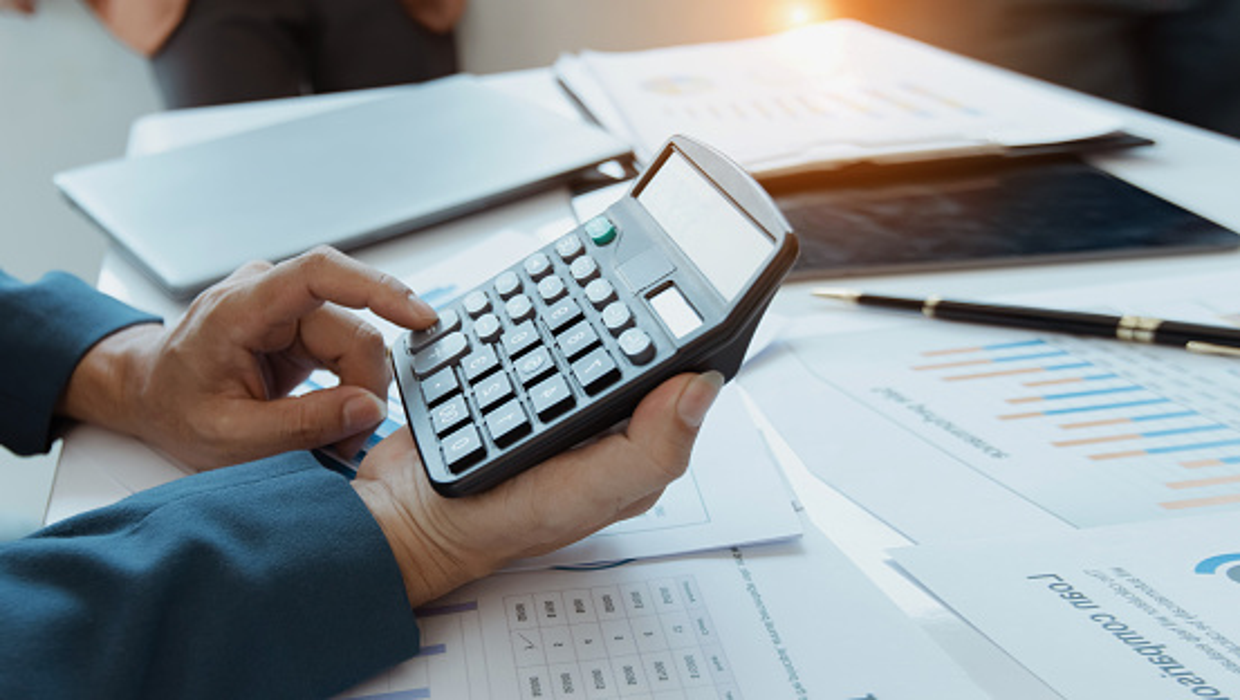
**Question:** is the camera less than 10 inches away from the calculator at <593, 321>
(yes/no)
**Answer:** No.

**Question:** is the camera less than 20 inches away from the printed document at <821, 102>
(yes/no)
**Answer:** No.

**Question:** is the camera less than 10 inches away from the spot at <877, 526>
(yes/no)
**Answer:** No.

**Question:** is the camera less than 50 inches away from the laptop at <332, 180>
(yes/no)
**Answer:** Yes.

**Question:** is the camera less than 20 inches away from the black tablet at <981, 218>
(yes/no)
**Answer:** No.

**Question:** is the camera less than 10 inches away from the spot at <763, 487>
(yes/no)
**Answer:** No.

